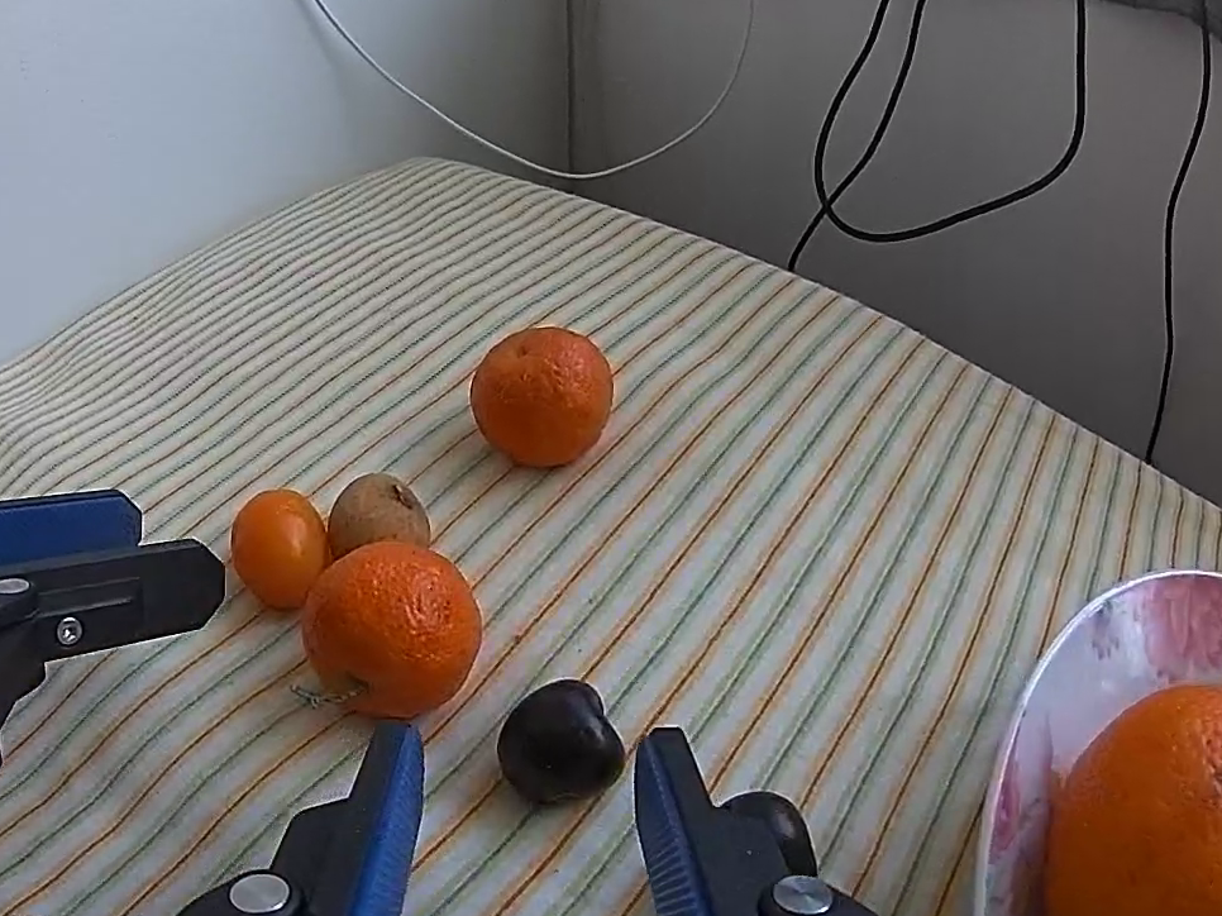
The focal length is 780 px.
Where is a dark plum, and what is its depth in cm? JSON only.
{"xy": [559, 755], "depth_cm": 14.2}
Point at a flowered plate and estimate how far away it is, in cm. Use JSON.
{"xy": [1147, 623], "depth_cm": 13.5}
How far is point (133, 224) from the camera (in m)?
0.29
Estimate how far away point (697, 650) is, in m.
0.17
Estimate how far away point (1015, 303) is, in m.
0.33
